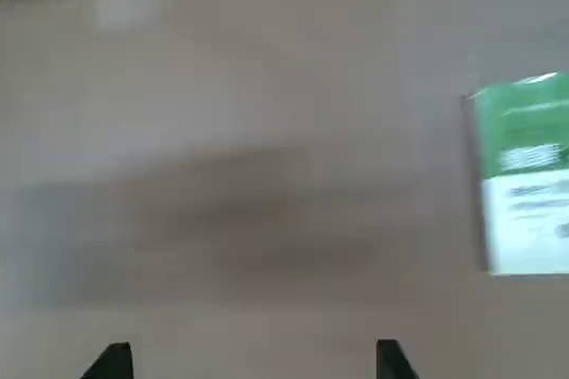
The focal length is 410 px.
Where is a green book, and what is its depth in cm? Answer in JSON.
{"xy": [552, 167], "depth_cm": 48.9}
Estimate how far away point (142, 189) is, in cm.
74.7
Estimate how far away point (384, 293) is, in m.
0.63
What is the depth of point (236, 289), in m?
0.71
